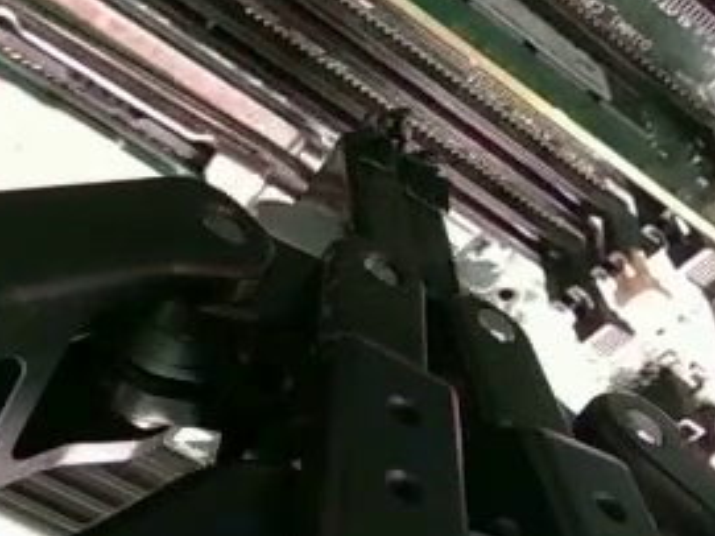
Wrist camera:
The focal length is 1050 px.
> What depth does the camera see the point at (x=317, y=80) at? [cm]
15.9 centimeters
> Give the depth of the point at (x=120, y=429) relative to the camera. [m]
0.105 meters
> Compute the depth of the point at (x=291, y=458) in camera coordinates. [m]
0.091 meters
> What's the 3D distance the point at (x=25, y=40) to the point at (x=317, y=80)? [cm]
4.5 centimeters
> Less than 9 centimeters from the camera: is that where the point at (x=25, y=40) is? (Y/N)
N
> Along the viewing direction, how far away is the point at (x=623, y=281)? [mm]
169 millimeters
